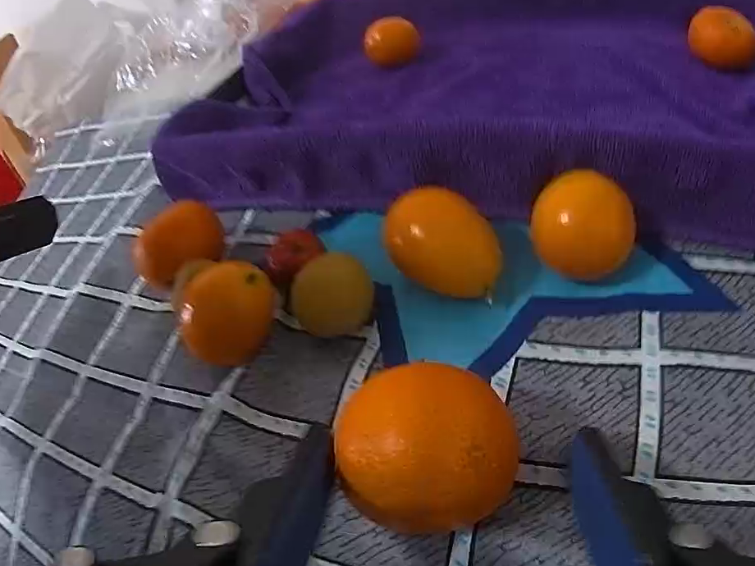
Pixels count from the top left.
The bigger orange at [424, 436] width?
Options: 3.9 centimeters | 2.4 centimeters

3.9 centimeters

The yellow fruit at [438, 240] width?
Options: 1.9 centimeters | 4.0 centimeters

4.0 centimeters

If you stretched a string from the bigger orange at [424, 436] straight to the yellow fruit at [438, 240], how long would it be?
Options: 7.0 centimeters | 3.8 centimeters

7.0 centimeters

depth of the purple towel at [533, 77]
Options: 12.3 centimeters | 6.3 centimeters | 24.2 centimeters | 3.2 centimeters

24.2 centimeters

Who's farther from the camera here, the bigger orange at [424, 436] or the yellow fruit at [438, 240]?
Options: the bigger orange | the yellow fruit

the yellow fruit

